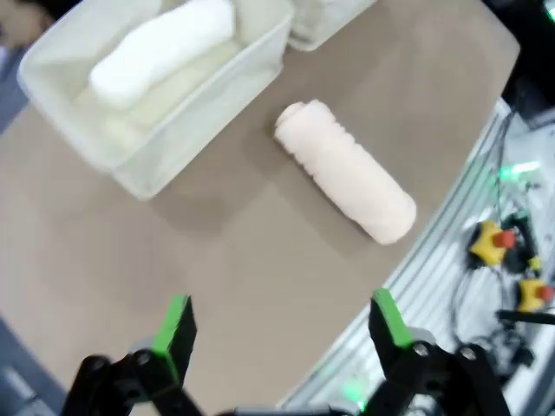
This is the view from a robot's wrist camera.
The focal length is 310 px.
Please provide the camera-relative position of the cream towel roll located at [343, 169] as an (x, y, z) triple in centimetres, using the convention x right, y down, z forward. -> (8.0, -5.2, 36.5)
